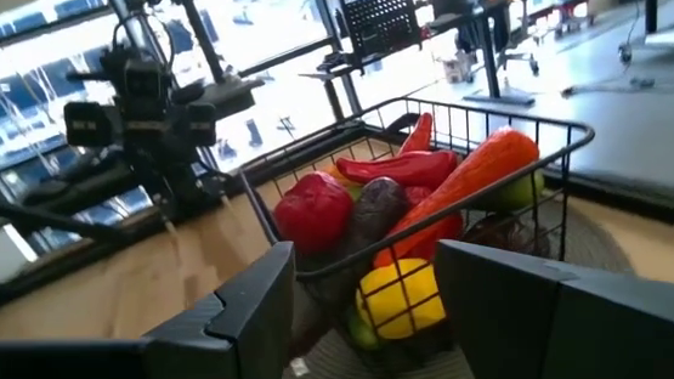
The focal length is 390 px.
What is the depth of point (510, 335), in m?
0.07
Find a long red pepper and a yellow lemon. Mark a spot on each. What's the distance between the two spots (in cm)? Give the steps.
Long red pepper: pixel (418, 169), depth ≈ 33.9 cm
Yellow lemon: pixel (386, 303), depth ≈ 25.8 cm
Gap in the image plane ≈ 10.0 cm
Depth gap = 33.9 - 25.8 = 8.1 cm
Total distance = √(gap in the image plane² + depth gap²) = √(10.0² + 8.1²) = 12.9 cm
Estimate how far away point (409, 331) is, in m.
0.27
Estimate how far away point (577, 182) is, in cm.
40.3
